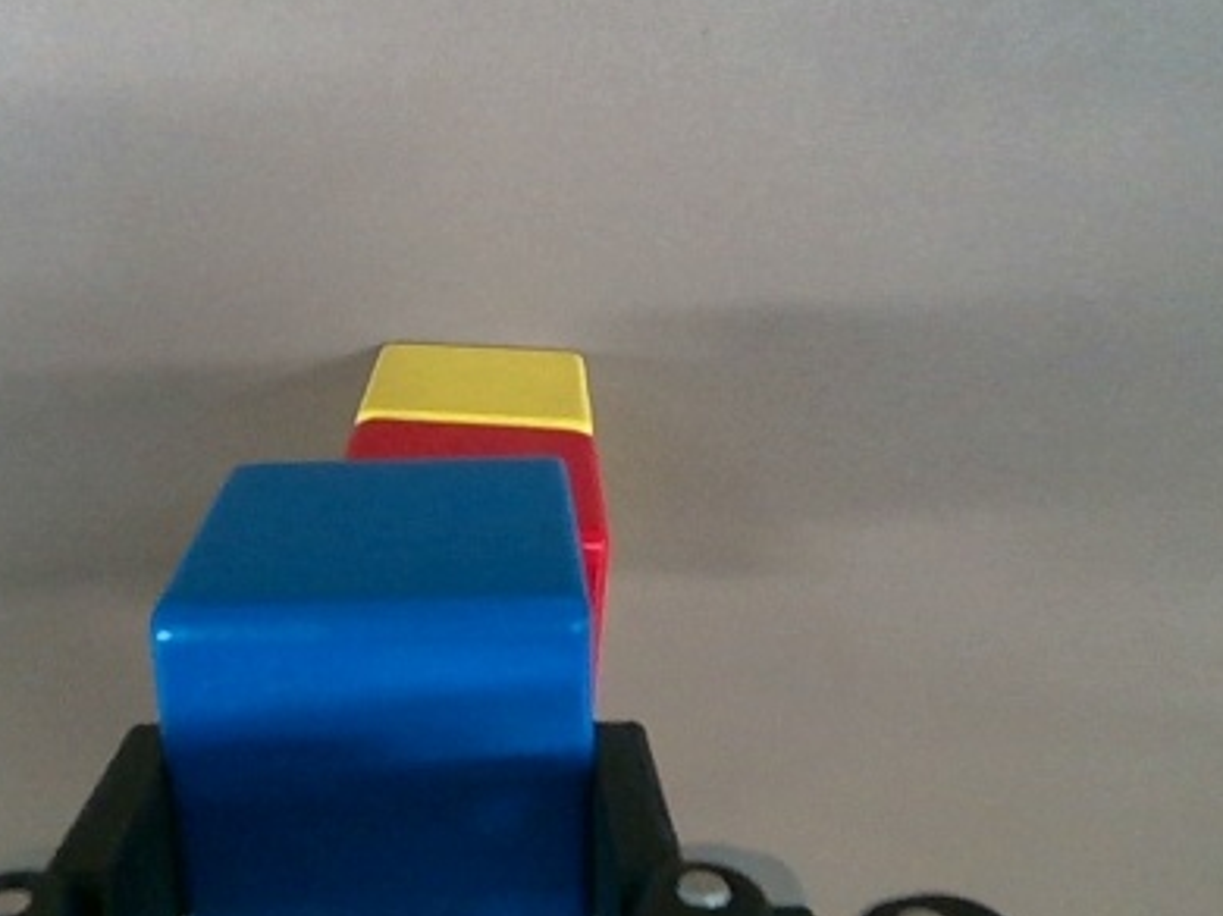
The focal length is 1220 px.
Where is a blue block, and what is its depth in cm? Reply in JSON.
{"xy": [371, 694], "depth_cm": 13.6}
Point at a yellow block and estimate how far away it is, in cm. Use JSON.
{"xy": [475, 390], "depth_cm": 26.6}
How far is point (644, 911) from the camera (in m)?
0.111
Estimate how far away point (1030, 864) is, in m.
0.331
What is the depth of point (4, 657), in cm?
32.8
